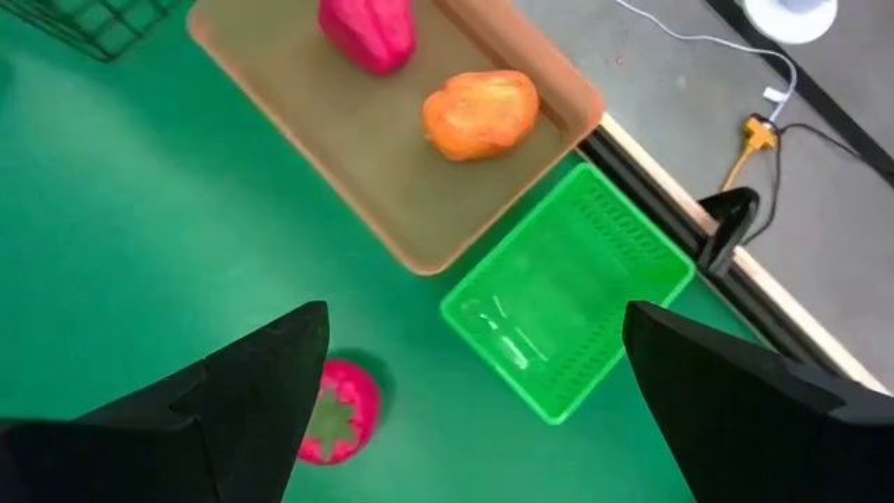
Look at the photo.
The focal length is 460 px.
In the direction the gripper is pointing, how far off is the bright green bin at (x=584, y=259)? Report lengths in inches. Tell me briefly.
9.8 inches in the pointing direction.

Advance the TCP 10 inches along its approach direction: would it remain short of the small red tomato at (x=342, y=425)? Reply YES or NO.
NO

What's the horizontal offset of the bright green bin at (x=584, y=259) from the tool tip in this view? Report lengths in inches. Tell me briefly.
About 4.1 inches right, I think.

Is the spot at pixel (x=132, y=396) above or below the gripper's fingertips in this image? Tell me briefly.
The spot at pixel (x=132, y=396) appears below the gripper's fingertips in the image.

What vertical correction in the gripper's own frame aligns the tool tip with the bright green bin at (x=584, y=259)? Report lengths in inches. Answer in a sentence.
It's 3.3 inches down.

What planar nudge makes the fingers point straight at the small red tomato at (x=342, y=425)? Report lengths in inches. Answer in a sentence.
Slide 2.9 inches left and 5.9 inches down.

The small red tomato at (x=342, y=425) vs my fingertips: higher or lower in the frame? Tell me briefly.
The small red tomato at (x=342, y=425) is lower in the frame.

